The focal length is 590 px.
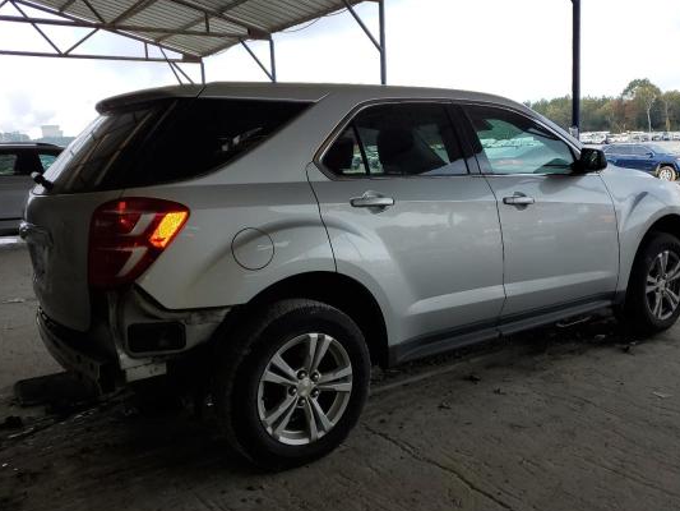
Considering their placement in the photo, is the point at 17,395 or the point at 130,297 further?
the point at 17,395

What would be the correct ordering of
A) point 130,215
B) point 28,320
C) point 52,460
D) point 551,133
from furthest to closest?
1. point 28,320
2. point 551,133
3. point 52,460
4. point 130,215

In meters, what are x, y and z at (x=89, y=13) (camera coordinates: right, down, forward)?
(-8.12, -7.86, 19.35)

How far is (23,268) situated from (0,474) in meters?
5.87

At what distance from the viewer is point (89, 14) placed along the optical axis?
63.9 ft

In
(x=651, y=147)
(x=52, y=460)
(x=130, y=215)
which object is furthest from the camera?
(x=651, y=147)

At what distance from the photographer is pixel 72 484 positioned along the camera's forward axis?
263 cm

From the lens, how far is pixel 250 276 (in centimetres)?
244

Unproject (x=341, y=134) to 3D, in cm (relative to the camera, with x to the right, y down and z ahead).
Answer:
(1, -58, 283)

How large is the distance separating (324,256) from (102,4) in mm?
18506

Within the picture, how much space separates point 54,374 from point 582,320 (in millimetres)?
3553

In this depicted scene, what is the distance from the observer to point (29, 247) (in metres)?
2.90

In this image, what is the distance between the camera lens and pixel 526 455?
8.87ft

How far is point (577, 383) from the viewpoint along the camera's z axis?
3511 millimetres

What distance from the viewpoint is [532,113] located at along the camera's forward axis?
3694mm

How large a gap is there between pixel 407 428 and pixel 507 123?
187cm

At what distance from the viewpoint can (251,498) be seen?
247 centimetres

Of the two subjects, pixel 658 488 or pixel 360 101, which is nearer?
pixel 658 488

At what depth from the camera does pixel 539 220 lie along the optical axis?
339 cm

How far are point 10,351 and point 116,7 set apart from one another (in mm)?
16354

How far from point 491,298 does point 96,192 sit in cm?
205

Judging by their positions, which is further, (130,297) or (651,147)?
(651,147)

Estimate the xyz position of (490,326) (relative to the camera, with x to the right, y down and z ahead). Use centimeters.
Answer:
(85, 40, 332)
